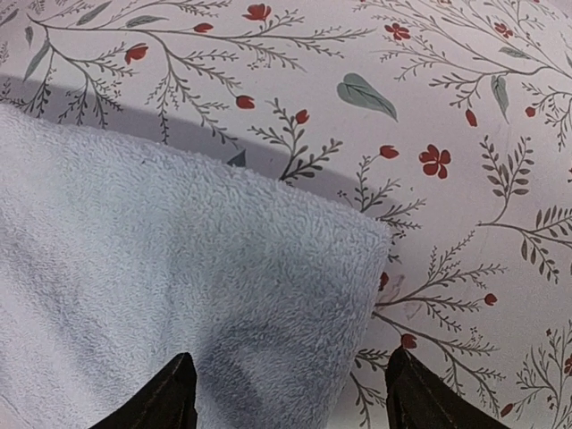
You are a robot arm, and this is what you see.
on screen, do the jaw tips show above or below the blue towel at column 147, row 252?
The jaw tips appear below the blue towel at column 147, row 252 in the image.
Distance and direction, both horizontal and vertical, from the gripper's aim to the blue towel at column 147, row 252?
54 millimeters to the left and 28 millimeters up, roughly.
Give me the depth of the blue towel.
Maybe 107 millimeters.
